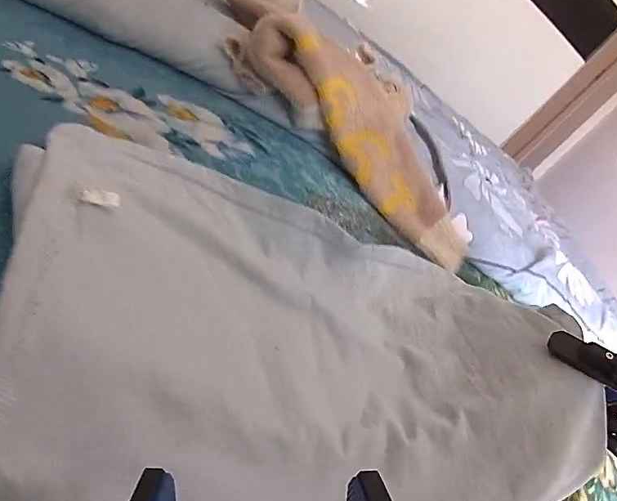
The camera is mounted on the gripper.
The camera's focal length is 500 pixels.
### Can you tell how much farther the camera is from point column 555, row 37 than from point column 95, row 99? Round it.
131 centimetres behind.

### How far are point column 532, row 356 and point column 95, row 99 from each other? Round it.
It comes to 36 centimetres.

### Find the distance between point column 148, row 387 and the camera. Round it.
Somewhere near 18 centimetres.

### Ranking point column 256, row 216 and point column 369, row 164 by distance from the camera, which comes out farther?
The more distant is point column 369, row 164.

### What distance separates point column 124, row 163 from the camera? Round it.
Estimated at 27 centimetres.

